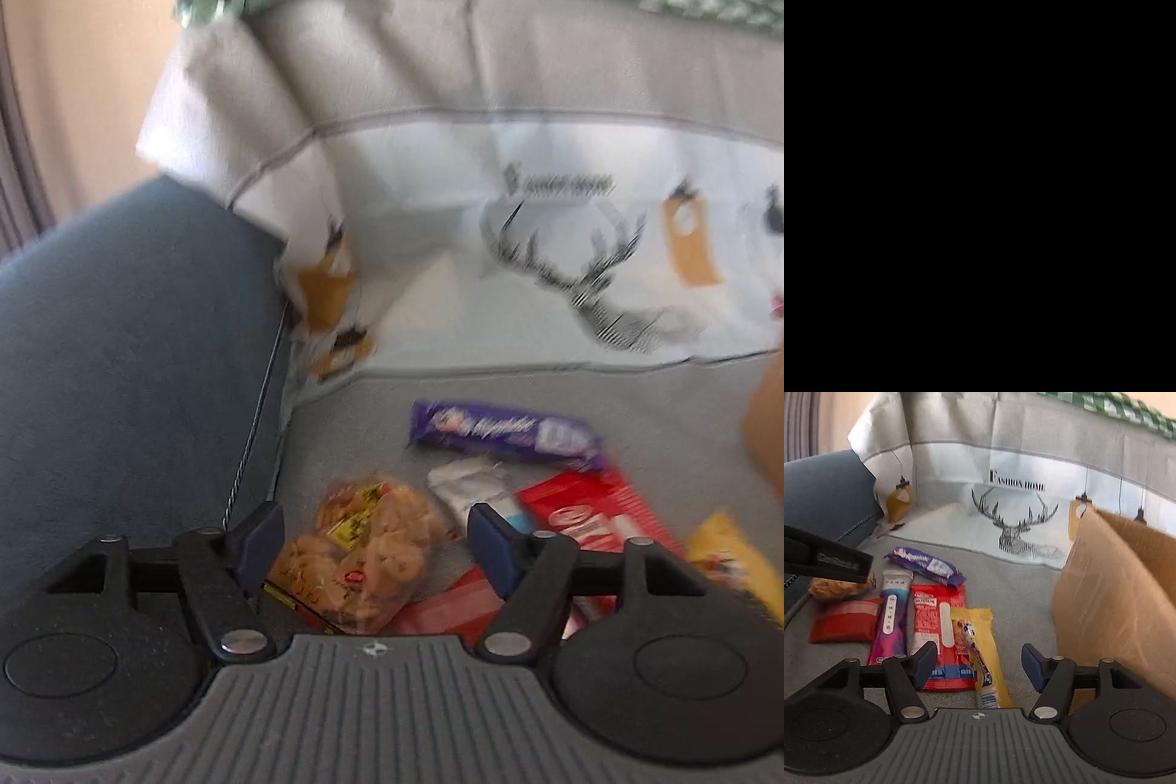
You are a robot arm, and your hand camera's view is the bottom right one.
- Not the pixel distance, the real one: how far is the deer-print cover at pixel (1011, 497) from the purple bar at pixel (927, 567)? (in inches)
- 11.3 in
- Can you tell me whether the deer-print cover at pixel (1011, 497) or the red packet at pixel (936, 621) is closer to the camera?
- The red packet
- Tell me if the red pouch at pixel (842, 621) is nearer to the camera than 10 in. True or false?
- True
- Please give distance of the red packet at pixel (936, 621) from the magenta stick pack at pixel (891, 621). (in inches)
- 1.8 in
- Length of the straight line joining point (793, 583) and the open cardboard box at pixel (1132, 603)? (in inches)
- 13.1 in
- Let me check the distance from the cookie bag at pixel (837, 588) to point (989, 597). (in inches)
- 7.0 in
